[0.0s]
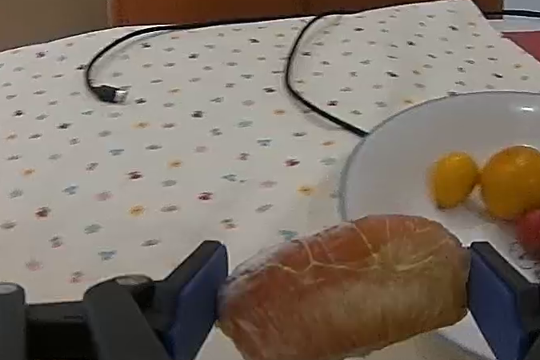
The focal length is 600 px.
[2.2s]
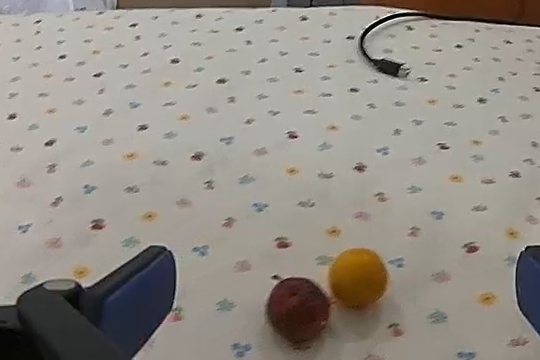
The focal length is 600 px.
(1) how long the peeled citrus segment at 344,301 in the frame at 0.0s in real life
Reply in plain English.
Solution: The longest measurement of the peeled citrus segment at 344,301 in the frame at 0.0s is around 6.1 cm.
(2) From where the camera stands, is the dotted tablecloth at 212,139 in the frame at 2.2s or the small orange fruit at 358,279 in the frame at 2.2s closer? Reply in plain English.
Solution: Of the small orange fruit at 358,279 in the frame at 2.2s and the dotted tablecloth at 212,139 in the frame at 2.2s, the one nearer the lens is the small orange fruit.
